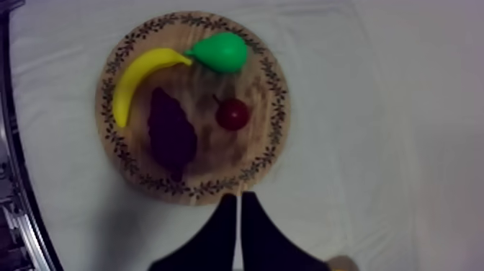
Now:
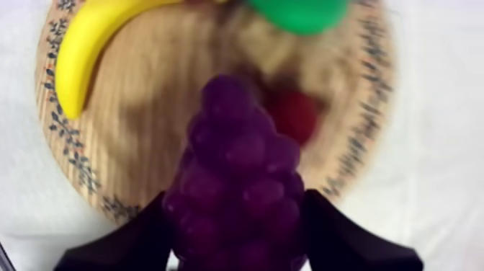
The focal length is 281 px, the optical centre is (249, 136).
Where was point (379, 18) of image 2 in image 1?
[268, 57]
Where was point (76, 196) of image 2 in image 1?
[119, 181]
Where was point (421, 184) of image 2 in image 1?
[326, 144]
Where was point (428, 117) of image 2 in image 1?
[315, 103]
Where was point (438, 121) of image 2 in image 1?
[323, 104]
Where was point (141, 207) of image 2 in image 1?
[162, 177]
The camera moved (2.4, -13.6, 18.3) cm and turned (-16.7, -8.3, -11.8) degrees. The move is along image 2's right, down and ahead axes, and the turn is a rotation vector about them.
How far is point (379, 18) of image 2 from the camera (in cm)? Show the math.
Match in image 1: (268, 57)
Lens distortion: too large to triangulate
Estimated depth ≈ 20.4 cm
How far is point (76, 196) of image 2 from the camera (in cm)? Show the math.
Match in image 1: (119, 181)
Lens distortion: too large to triangulate
Estimated depth ≈ 21.6 cm
